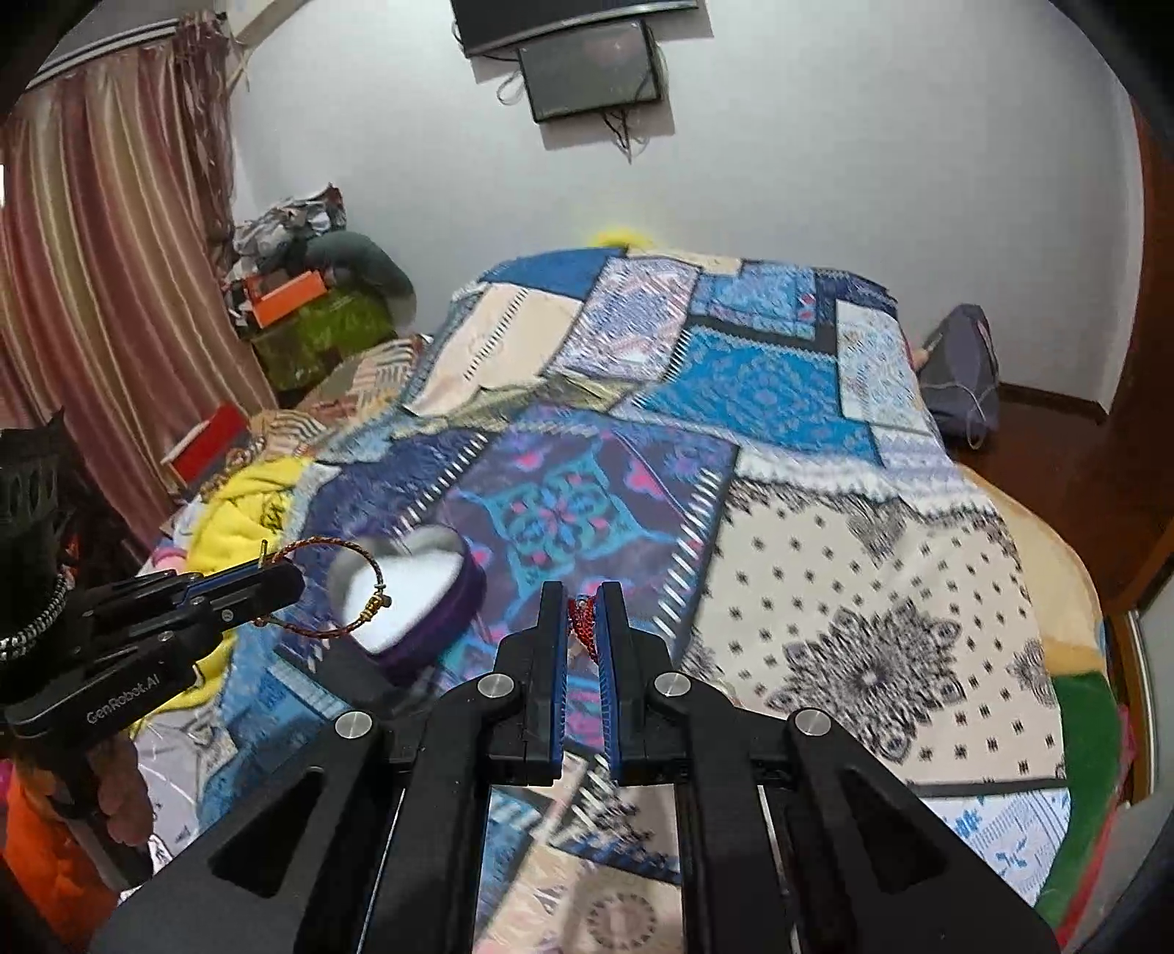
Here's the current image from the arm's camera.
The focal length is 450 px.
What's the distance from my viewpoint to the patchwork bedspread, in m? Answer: 0.348 m
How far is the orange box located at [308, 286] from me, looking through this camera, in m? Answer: 1.296 m
